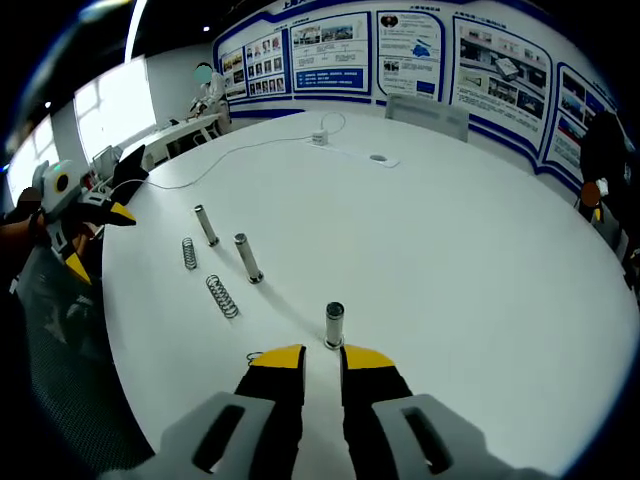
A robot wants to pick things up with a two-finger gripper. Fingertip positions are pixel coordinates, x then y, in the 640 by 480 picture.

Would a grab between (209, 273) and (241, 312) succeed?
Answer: Yes

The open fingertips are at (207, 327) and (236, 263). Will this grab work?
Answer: No

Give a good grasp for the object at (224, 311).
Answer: [[208, 272], [234, 322]]

